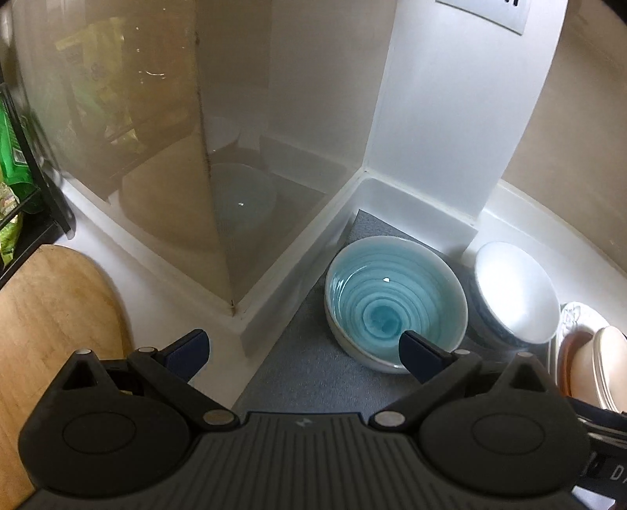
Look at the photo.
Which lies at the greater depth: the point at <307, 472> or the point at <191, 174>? Farther: the point at <191, 174>
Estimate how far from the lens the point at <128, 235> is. Approximately 22.2 centimetres.
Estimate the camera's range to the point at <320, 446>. The point at <320, 446> sits about 5.1 centimetres away.
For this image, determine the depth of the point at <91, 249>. It's 27.9 centimetres away.
